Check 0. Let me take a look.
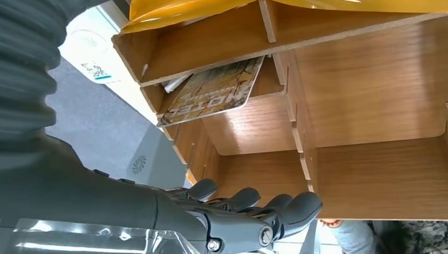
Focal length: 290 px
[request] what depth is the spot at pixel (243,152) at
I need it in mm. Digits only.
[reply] 263
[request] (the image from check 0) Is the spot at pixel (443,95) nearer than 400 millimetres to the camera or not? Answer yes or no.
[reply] Yes.
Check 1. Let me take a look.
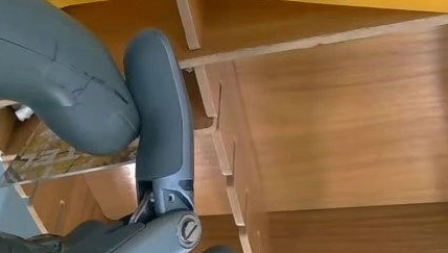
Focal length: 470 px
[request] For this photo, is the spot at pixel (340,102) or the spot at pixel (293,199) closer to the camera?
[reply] spot at pixel (340,102)
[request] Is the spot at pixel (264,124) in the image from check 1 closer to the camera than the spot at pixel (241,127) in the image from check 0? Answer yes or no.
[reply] Yes.
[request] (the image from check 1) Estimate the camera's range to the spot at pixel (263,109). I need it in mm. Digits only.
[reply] 194
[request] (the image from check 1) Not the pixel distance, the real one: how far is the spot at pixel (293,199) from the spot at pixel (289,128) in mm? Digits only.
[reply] 42
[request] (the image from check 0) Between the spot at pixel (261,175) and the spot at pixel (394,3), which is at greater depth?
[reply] spot at pixel (261,175)
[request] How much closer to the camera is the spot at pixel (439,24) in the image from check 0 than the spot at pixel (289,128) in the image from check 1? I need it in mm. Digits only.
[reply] 55
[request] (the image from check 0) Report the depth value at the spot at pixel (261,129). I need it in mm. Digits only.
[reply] 235
